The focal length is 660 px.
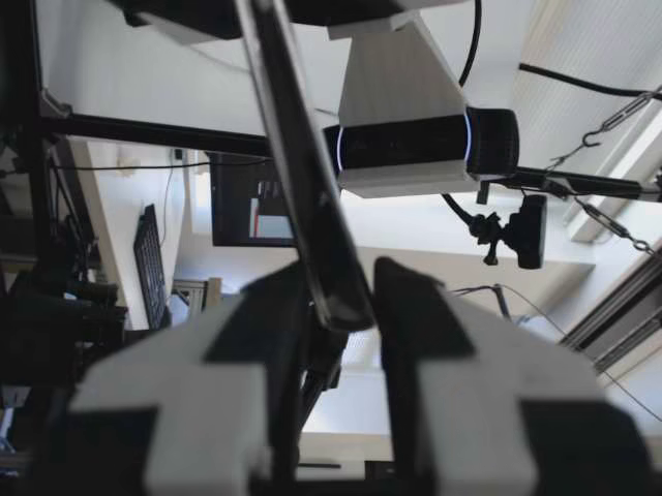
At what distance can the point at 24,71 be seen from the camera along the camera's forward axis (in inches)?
27.76

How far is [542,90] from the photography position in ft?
3.563

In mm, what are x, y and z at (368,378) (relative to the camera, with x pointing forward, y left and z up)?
(3463, -90, -706)

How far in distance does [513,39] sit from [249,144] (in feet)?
1.142

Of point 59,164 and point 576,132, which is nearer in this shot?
point 59,164

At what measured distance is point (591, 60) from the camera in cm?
107.4

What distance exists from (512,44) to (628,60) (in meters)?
0.378

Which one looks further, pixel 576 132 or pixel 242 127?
pixel 576 132

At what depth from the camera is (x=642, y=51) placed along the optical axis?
42.60 inches

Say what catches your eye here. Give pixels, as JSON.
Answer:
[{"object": "handle", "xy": [305, 207]}]

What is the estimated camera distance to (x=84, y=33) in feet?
2.646

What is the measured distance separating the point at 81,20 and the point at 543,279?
92.49 inches

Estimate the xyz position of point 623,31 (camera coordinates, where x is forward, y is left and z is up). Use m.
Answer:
(1.043, -0.430, 0.338)

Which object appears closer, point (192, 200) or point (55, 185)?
point (55, 185)

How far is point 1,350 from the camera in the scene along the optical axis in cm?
68.3

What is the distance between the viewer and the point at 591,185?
35.47 inches

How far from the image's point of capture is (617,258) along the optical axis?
2.642 metres

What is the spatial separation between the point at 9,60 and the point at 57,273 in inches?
9.82
